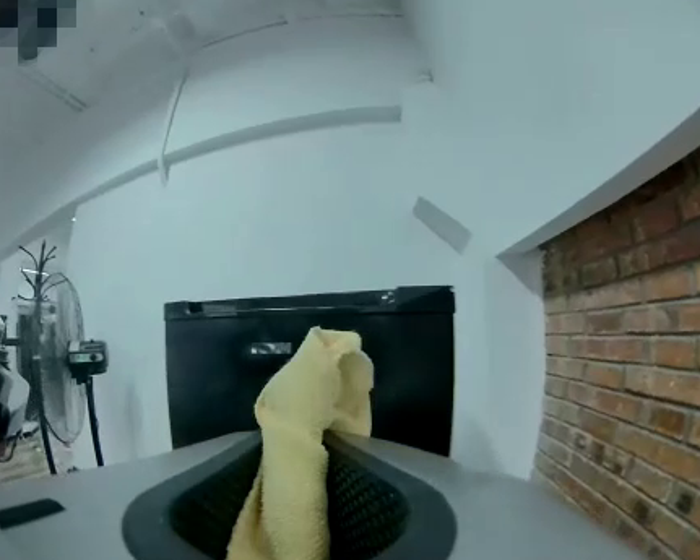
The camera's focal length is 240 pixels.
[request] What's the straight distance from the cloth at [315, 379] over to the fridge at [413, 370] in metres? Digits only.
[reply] 0.187
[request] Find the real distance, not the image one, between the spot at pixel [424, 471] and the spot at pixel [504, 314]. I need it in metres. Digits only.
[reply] 0.805
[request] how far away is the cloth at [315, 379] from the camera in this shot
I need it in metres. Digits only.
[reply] 0.092
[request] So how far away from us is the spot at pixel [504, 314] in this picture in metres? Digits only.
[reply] 0.725
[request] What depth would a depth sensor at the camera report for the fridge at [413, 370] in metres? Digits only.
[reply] 0.251
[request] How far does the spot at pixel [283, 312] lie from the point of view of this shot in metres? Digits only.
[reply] 0.282
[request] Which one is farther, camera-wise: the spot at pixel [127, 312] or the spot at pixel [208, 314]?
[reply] spot at pixel [127, 312]
